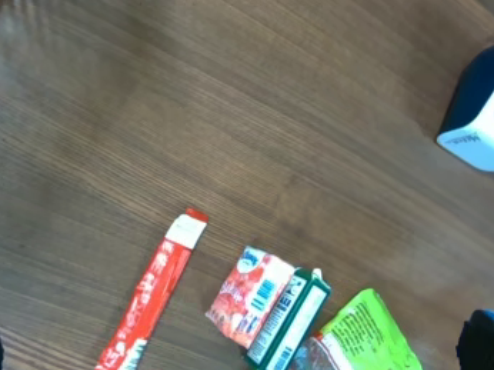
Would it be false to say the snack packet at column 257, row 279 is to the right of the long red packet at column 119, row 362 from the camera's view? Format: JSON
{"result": "no"}
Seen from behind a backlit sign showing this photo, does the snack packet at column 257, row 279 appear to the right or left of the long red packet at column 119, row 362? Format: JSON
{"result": "left"}
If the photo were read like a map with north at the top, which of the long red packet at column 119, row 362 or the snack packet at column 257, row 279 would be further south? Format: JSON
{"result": "the long red packet"}
